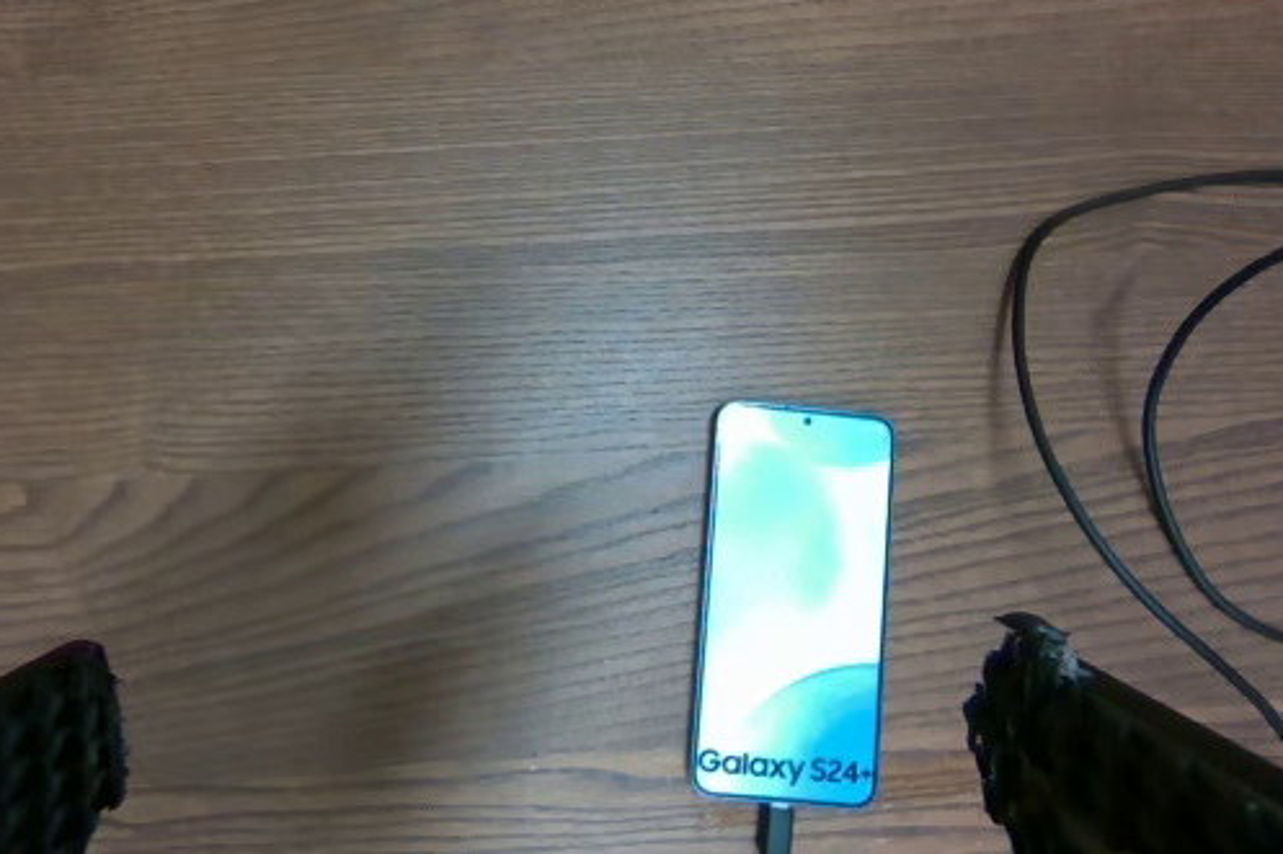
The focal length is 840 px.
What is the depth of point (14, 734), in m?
0.072
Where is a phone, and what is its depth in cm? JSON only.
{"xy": [793, 599], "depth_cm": 34.1}
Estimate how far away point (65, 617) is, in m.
0.334
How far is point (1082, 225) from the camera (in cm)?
37.3
